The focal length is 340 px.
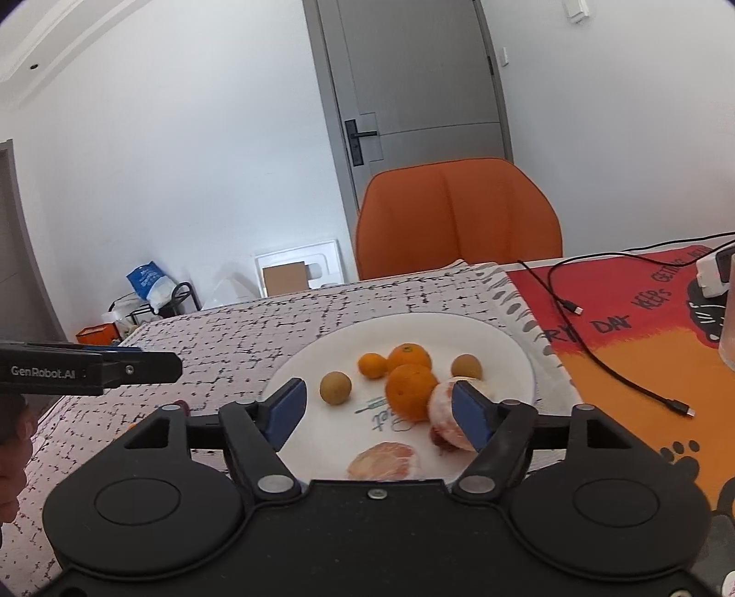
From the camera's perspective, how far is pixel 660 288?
35.0 cm

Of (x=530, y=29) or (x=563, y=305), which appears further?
(x=530, y=29)

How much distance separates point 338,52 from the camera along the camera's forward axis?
52.72 inches

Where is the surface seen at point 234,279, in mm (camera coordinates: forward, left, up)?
(1780, 787, 130)

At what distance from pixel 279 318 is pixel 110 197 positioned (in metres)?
2.075

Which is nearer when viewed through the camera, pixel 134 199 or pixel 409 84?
pixel 409 84

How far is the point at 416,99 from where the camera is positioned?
1.438 meters

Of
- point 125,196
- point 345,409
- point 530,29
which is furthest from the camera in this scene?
point 125,196

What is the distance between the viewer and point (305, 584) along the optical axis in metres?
0.034

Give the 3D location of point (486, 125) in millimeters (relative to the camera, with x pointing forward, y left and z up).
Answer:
(1478, -538, 878)

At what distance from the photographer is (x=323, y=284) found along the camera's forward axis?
1.810 m

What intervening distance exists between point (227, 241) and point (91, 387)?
5.960 feet

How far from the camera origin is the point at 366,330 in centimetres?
32.9

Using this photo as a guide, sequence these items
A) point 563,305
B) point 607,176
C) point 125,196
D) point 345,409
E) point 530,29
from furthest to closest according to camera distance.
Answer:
point 125,196 → point 530,29 → point 607,176 → point 563,305 → point 345,409

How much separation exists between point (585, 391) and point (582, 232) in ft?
3.338

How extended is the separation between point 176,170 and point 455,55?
5.274 ft

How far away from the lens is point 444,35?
1.286 metres

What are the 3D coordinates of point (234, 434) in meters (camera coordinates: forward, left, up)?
(0.074, 0.034, -0.032)

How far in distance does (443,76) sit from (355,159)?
0.614 meters

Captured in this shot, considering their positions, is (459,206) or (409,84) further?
(409,84)

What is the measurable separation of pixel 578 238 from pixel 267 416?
1271 mm

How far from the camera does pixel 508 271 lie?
472 mm

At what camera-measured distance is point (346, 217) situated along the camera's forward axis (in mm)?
1699
